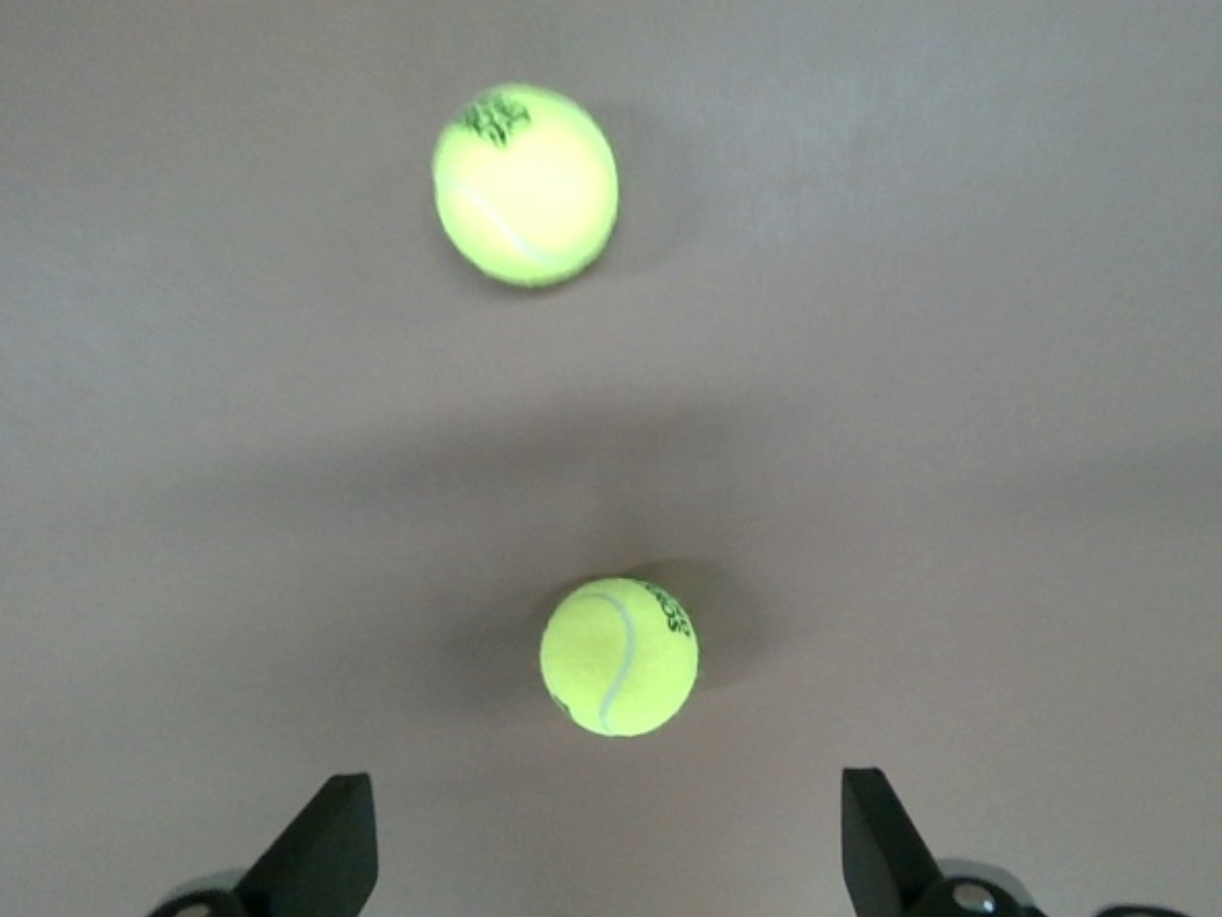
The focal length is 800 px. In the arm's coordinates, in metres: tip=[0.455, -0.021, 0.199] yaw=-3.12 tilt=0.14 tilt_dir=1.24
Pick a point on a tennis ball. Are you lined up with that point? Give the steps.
Tennis ball: at (525, 183)
Where the gripper would land: (653, 520)
Gap right in the image: about -0.039 m
Gap up in the image: about 0.135 m
Image right, in the arm's axes = (cos(yaw), sin(yaw)) = (cos(-3.12), sin(-3.12)) = (-1.000, -0.022)
Image up, in the arm's axes = (-sin(yaw), cos(yaw)) = (0.022, -1.000)
Move = gap right * image right + gap up * image up = -0.039 * (-1.000, -0.022) + 0.135 * (0.022, -1.000) = (0.042, -0.134) m
Target = tip + move = (0.455, -0.021) + (0.042, -0.134) = (0.497, -0.155) m
Length of the move = sqrt(0.042^2 + (-0.134)^2) = 0.140 m
Lined up (within 0.02 m)? 0.140 >= 0.02, so no
